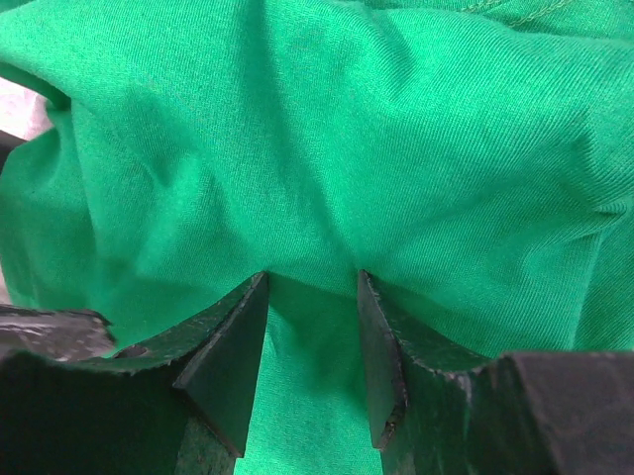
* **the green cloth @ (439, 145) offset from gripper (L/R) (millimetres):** 35 to the right
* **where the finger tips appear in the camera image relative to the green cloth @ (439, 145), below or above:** below
